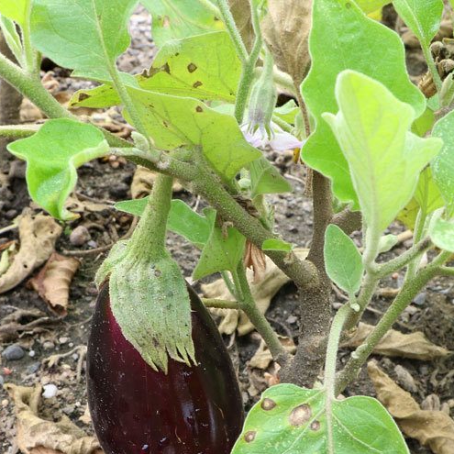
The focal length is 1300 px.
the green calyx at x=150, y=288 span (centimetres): 10.9
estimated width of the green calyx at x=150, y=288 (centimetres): 5.0
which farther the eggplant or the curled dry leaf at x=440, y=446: curled dry leaf
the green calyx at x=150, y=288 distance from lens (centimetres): 73.6
